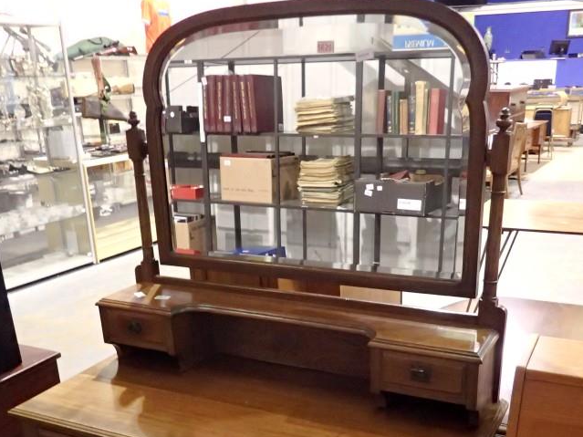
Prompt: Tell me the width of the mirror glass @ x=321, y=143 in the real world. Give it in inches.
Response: 31.3 in

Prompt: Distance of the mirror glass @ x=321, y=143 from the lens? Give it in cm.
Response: 252.2 cm

